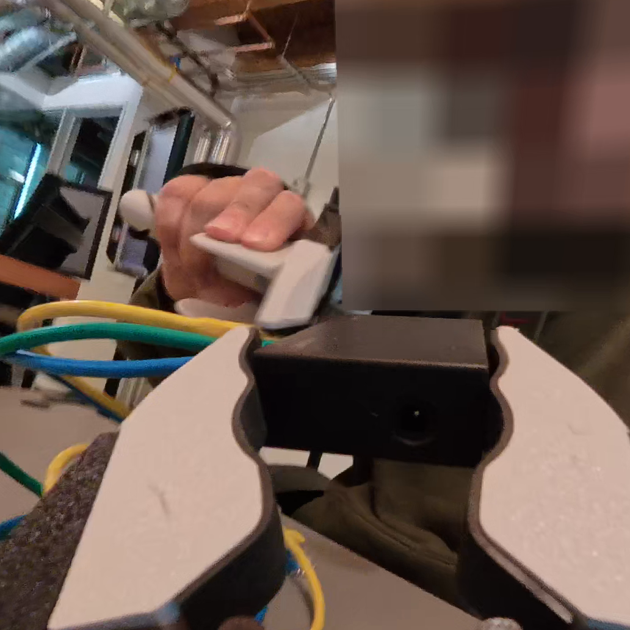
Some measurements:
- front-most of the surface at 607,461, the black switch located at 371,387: the surface at 607,461
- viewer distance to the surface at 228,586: 0.065 meters
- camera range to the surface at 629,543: 0.061 meters
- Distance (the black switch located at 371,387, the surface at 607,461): 0.049 meters
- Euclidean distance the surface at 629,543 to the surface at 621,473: 0.014 meters
